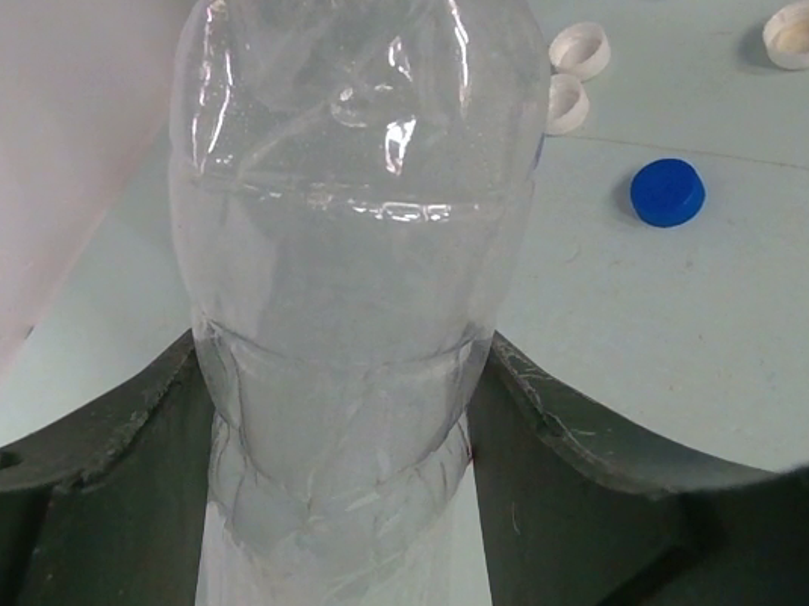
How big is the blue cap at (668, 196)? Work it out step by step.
True size ≈ 3.0 cm
Edge pixels: (652, 164), (681, 222)
Size in pixels = √((681 − 652)² + (222 − 164)²) = 65 px
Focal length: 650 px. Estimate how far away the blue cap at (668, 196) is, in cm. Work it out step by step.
Depth = focal length × true size ÷ size in pixels = 650 × 3.0 ÷ 65 = 30.0 cm
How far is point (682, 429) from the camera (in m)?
0.252
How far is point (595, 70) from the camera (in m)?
0.350
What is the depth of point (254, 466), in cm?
10.3
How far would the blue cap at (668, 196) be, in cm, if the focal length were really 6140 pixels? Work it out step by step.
Depth = focal length × true size ÷ size in pixels = 6140 × 3.0 ÷ 65 = 283.4 cm
